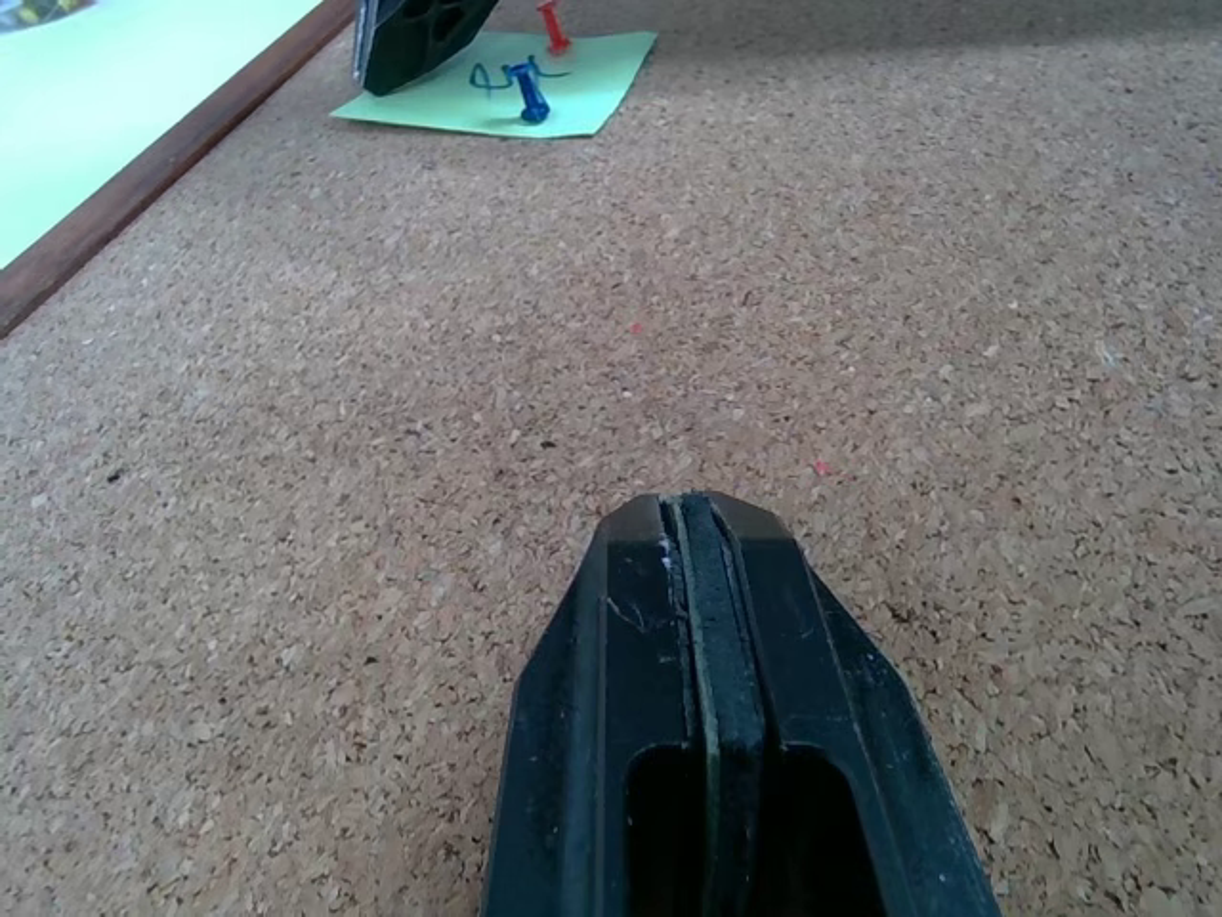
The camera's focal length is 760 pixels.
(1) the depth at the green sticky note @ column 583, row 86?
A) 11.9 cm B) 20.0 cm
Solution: B
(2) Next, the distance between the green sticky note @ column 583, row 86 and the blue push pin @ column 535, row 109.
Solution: 1.9 cm
